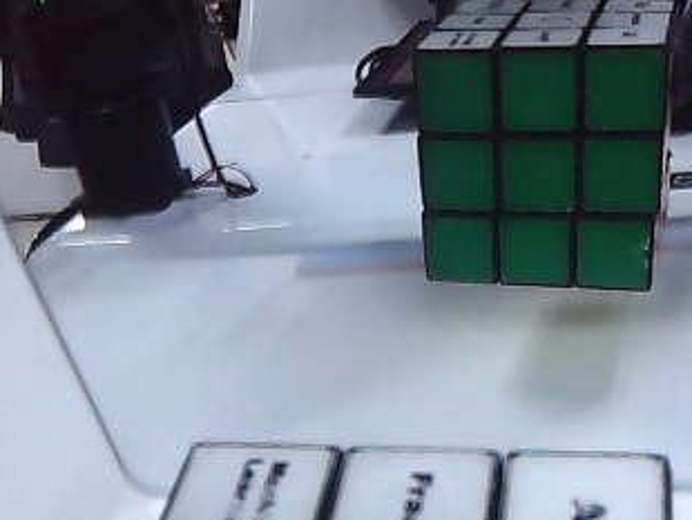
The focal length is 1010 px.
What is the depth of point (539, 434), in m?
0.224
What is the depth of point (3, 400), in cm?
26.4
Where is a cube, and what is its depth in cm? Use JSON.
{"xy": [452, 59], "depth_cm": 21.6}
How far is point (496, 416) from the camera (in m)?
0.230
